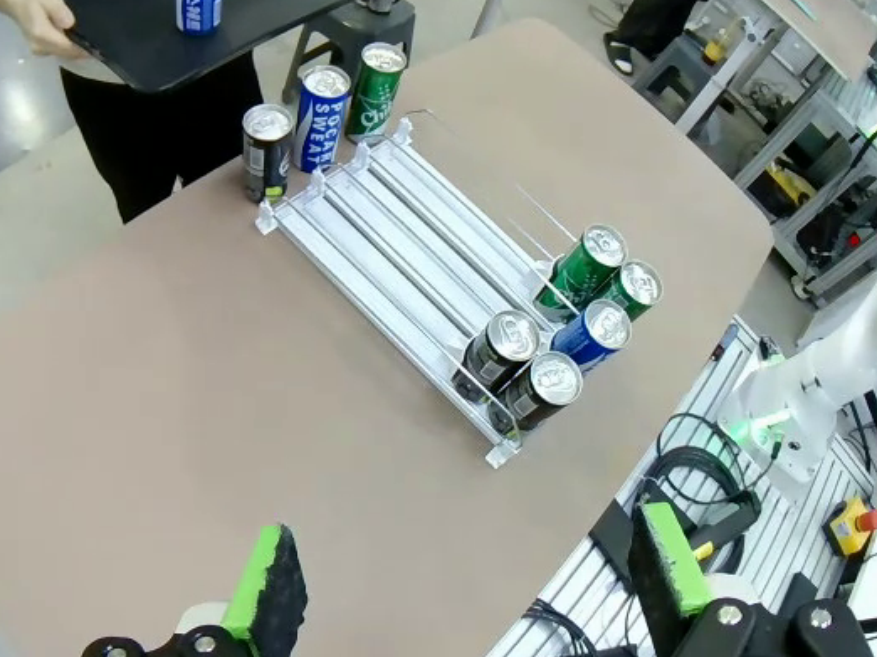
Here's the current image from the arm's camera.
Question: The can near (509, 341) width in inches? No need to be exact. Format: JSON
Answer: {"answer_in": 2}

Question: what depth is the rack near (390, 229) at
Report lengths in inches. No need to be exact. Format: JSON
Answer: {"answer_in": 28}

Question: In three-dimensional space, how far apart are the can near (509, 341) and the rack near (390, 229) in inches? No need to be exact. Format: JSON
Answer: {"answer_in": 9}

